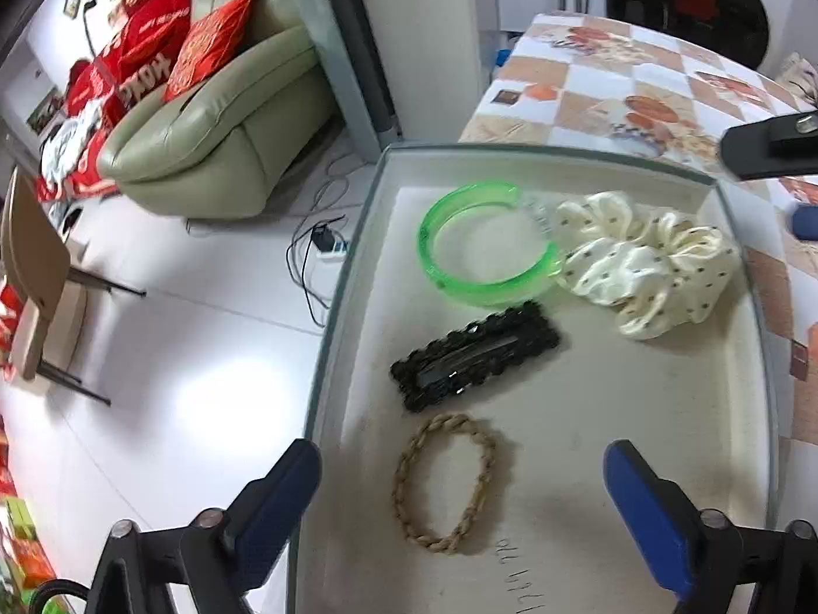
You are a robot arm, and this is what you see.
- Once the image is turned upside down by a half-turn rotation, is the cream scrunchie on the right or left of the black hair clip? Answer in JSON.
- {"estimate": "left"}
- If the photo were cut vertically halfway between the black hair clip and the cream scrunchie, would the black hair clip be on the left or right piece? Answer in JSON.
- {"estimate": "left"}
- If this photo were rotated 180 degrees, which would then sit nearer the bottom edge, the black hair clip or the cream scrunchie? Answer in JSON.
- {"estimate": "the cream scrunchie"}
